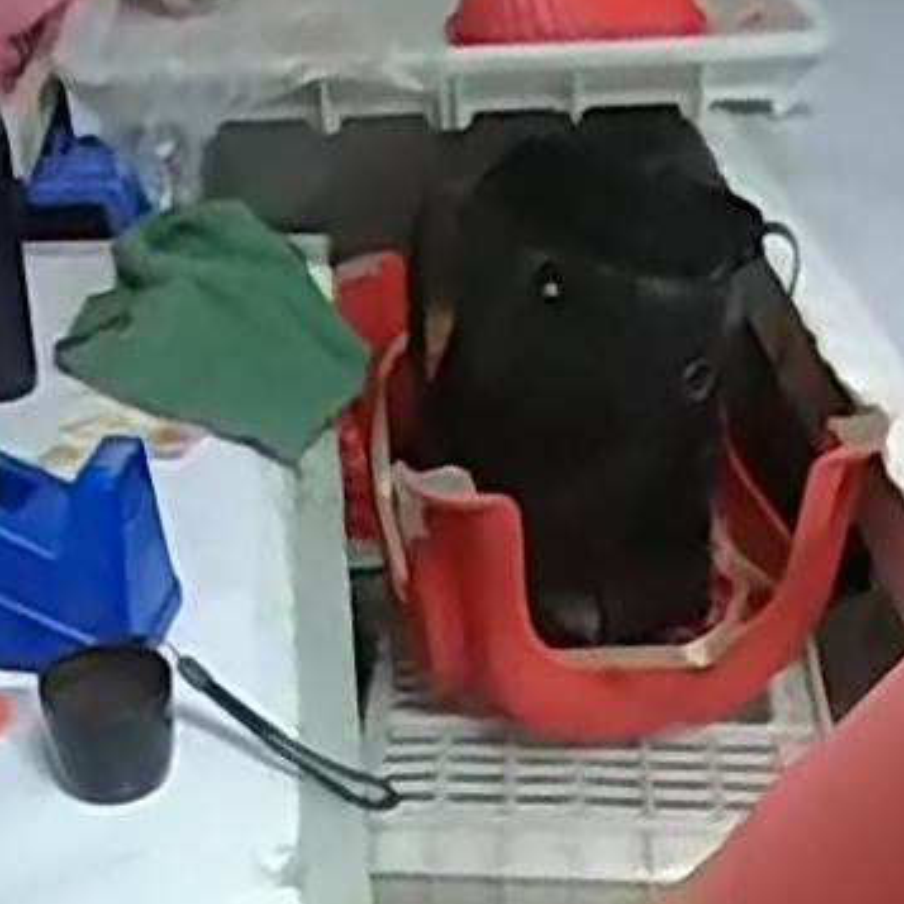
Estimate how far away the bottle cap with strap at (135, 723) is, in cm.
69.5
